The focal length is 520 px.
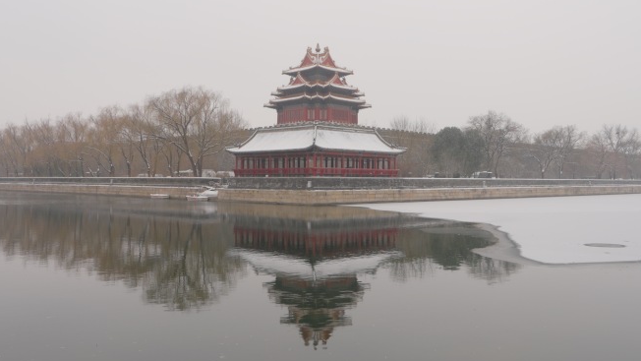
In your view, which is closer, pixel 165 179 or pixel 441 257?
pixel 441 257

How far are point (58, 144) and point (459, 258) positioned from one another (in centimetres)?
7591

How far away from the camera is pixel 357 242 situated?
71.8 feet

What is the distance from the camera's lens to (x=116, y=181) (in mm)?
64984

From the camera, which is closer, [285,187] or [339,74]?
[285,187]

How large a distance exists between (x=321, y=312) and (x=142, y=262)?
26.2 feet

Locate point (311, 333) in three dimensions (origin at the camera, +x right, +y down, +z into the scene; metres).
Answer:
(-0.18, 2.93, 10.00)

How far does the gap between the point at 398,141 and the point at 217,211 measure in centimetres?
4682

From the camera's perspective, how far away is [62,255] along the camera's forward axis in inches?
722

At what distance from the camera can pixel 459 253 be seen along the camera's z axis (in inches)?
755

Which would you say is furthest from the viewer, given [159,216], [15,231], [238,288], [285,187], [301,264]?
[285,187]

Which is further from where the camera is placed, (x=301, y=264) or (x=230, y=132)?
(x=230, y=132)

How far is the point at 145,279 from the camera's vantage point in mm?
14343

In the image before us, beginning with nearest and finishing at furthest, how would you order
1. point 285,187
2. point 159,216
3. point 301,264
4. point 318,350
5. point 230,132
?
1. point 318,350
2. point 301,264
3. point 159,216
4. point 285,187
5. point 230,132

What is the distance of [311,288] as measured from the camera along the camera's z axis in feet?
44.5

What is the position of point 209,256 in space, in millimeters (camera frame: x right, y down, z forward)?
(-3868, 2647, 18254)

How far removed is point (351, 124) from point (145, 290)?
4568 centimetres

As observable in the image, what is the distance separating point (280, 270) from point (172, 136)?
52223mm

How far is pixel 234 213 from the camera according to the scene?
3529 centimetres

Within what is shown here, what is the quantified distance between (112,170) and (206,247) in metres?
56.8

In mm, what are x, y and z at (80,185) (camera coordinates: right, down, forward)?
(-31954, 653, 69262)

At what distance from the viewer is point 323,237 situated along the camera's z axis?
919 inches

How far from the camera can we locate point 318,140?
1997 inches
